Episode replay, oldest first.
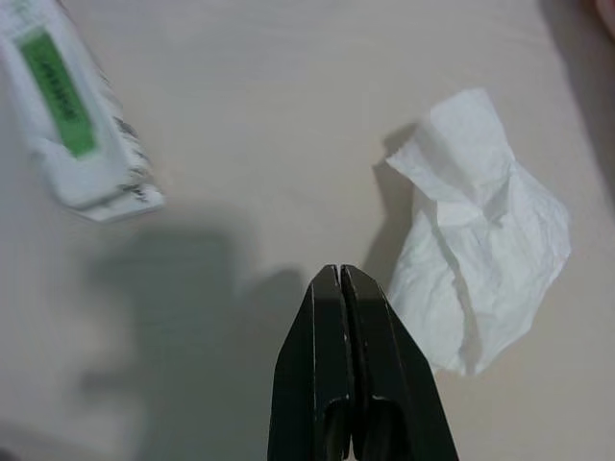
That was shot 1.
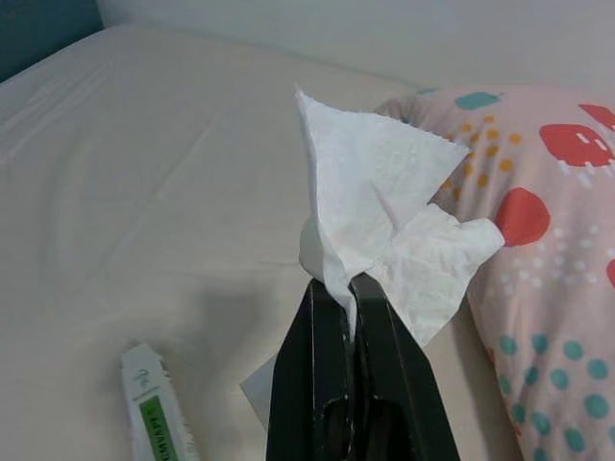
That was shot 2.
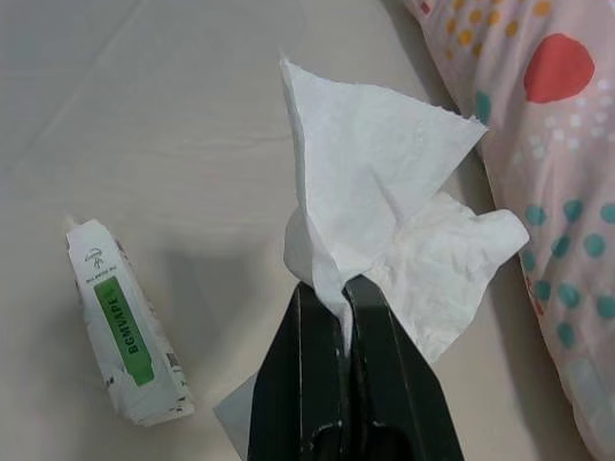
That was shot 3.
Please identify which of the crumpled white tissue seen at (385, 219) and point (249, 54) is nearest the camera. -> crumpled white tissue seen at (385, 219)
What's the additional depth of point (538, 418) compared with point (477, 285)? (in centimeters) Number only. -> 17.9
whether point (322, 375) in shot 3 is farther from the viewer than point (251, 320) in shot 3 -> No
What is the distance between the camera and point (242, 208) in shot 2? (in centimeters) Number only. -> 49.5
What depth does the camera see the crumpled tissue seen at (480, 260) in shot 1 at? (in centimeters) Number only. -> 13.9
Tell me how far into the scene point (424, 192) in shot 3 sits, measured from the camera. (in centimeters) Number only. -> 11.0
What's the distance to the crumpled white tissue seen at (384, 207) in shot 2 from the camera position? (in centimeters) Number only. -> 10.6
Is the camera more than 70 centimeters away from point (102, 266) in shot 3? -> No
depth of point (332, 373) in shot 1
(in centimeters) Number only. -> 6.6
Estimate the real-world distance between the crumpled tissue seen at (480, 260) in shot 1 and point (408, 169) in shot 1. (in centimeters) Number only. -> 4.9
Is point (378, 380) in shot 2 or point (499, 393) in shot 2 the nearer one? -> point (378, 380) in shot 2
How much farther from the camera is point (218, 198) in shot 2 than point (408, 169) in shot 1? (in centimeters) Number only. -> 34.1
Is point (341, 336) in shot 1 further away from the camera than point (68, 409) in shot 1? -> No
